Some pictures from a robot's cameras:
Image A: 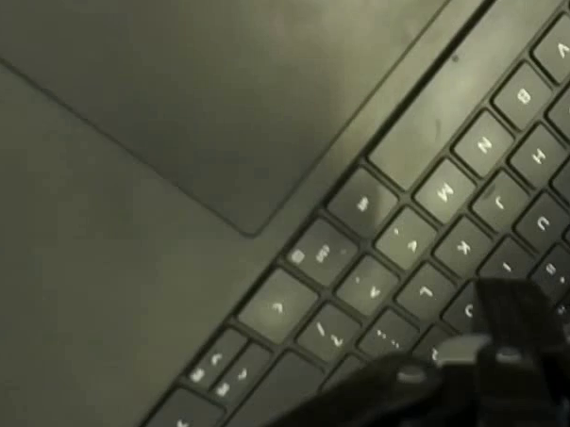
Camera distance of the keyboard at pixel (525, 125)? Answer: 21.3 centimetres
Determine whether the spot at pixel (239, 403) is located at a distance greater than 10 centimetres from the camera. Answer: yes
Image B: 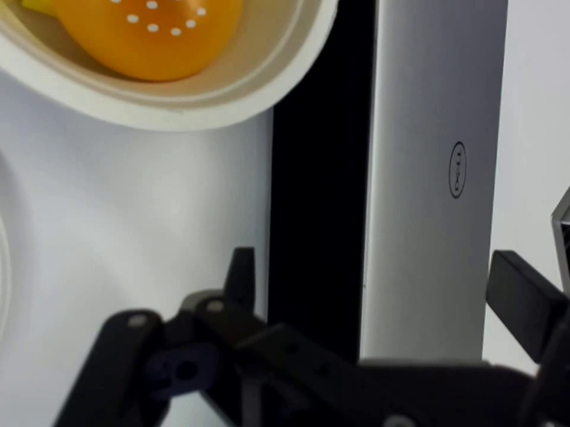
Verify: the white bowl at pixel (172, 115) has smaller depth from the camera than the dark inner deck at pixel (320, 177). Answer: yes
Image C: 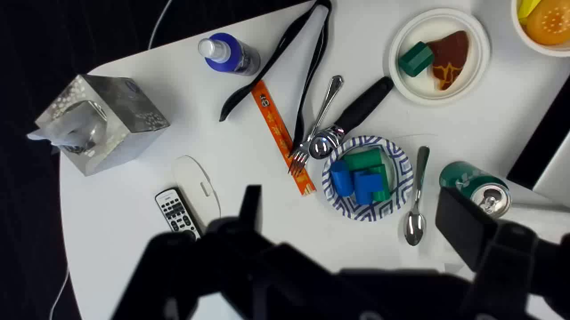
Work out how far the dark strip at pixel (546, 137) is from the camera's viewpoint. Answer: 50.5 centimetres
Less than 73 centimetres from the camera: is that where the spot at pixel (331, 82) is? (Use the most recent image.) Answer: yes
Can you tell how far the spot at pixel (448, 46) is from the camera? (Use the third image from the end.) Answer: 20.2 centimetres
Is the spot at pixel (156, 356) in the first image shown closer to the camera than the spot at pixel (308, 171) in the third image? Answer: yes
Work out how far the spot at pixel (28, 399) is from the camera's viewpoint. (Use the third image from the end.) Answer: 20.4 centimetres
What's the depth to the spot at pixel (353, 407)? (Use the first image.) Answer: 10.8 centimetres
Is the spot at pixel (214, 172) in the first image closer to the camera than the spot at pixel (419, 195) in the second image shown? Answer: yes
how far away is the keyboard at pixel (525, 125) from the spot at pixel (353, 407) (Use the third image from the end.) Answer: 13.7 centimetres
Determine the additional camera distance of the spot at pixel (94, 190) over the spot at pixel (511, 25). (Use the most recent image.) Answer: 14.7 centimetres
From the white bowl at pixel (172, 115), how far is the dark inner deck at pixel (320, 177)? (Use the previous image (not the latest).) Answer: 8.9 centimetres
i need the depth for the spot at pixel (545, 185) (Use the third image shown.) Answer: 48.6 centimetres
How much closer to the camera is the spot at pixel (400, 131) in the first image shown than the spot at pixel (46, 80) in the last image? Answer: 122.9 centimetres
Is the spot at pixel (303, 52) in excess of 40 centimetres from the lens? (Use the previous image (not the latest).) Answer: no
